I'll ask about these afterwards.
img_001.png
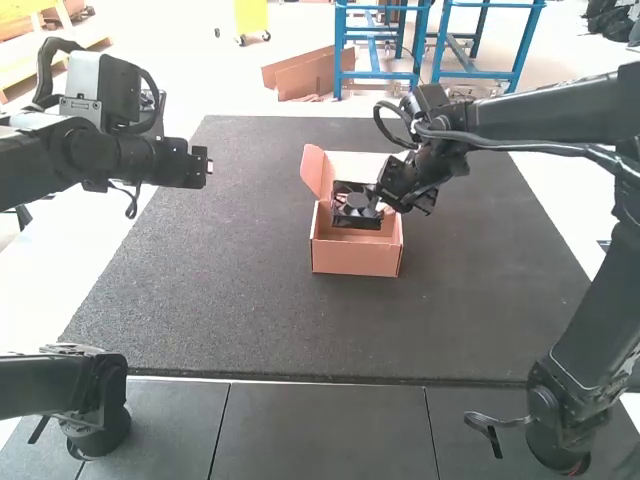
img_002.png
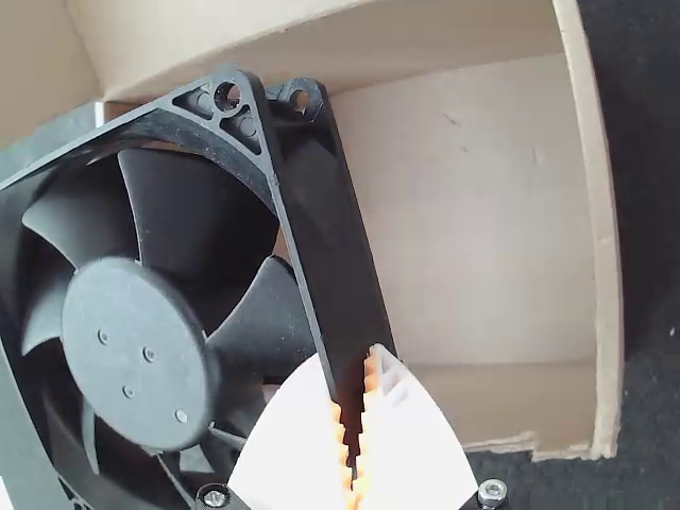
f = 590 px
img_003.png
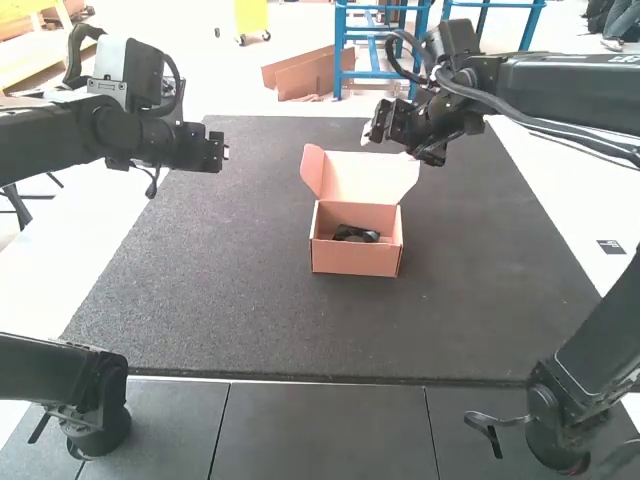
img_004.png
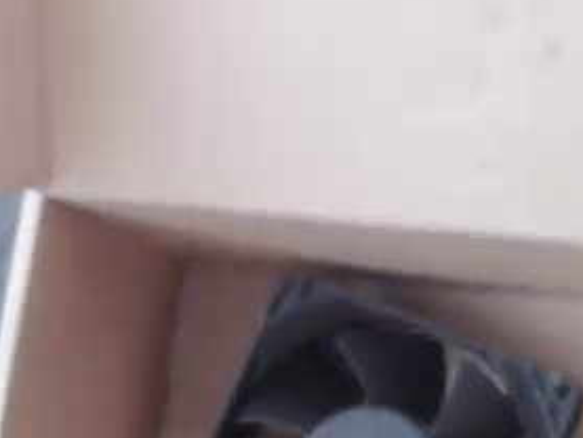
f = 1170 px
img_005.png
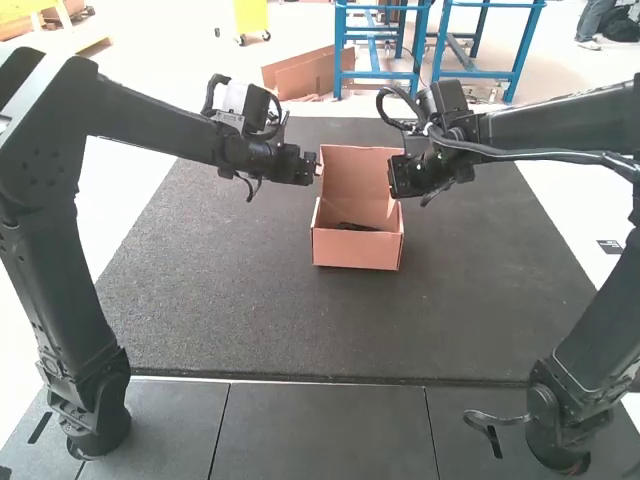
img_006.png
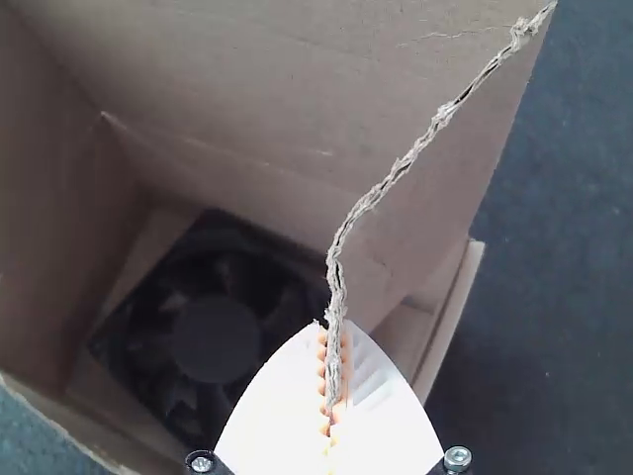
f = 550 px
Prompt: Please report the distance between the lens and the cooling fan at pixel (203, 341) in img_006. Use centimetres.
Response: I'd say 22.5 cm.

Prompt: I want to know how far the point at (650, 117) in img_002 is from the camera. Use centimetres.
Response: I'd say 19.4 cm.

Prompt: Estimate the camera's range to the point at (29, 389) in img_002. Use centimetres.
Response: 18.8 cm.

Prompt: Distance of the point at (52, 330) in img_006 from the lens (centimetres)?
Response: About 23.4 cm.

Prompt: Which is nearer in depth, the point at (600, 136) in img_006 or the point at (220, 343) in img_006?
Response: The nearer one is the point at (220, 343) in img_006.

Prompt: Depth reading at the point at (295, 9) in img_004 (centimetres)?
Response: The depth is 25.0 cm.

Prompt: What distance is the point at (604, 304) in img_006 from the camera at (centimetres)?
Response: Maybe 25.7 cm.

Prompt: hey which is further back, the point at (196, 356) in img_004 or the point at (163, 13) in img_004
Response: My answer is the point at (196, 356) in img_004.

